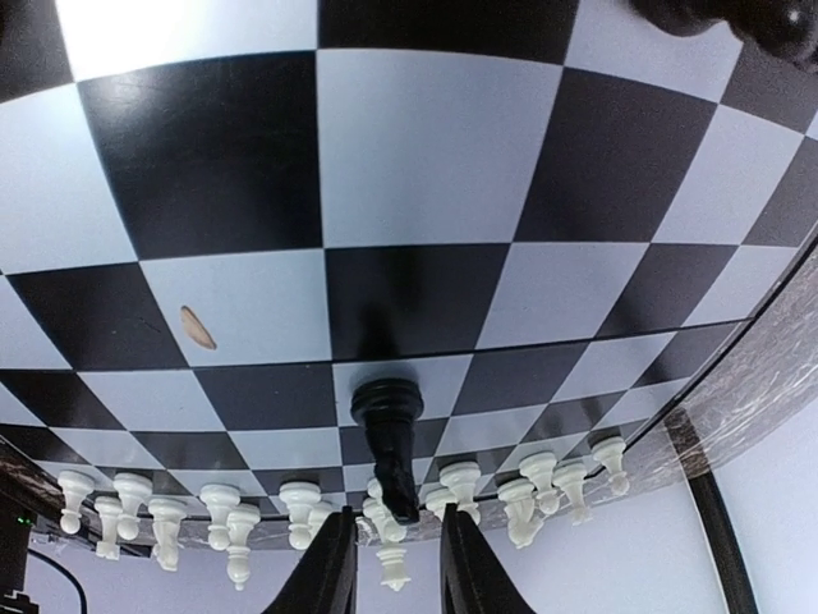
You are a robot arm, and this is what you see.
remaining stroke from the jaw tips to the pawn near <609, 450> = 0.062 meters.
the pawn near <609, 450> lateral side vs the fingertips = Right.
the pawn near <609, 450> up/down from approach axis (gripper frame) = 0.039 meters down.
